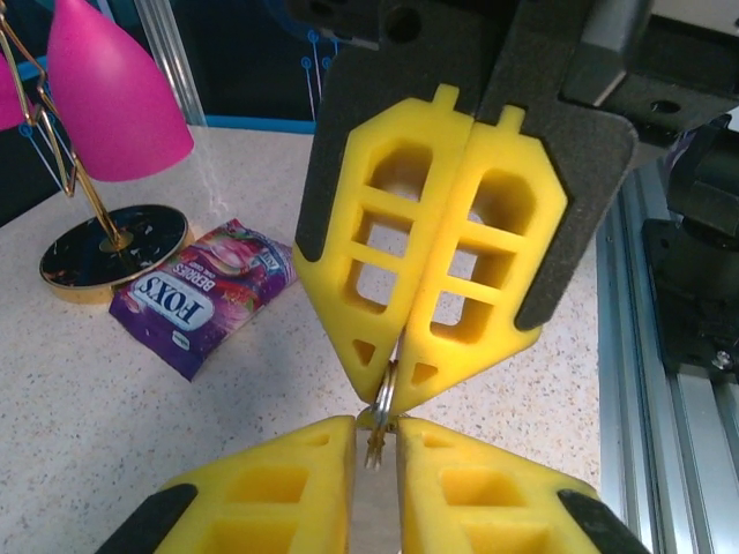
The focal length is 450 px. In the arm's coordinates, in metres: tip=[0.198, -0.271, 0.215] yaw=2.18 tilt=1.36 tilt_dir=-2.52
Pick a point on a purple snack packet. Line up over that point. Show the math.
Purple snack packet: pixel (209, 296)
Going straight down, the gripper lands at: (375, 441)
Offset right in the picture ≈ -0.158 m
Offset up in the picture ≈ 0.245 m
Picture right, in the arm's axes = (cos(yaw), sin(yaw)) = (cos(2.18), sin(2.18)) = (-0.572, 0.820)
Picture up, in the arm's axes = (-sin(yaw), cos(yaw)) = (-0.820, -0.572)
Move = offset right × picture right + offset up × picture up = -0.158 × (-0.572, 0.820) + 0.245 × (-0.820, -0.572) = (-0.111, -0.270) m
New position = tip + move = (0.198, -0.271) + (-0.111, -0.270) = (0.087, -0.541) m
Length of the move = √((-0.111)² + (-0.270)²) = 0.292 m
Lined up already (within 0.02 m)? 0.292 ≥ 0.02, so no
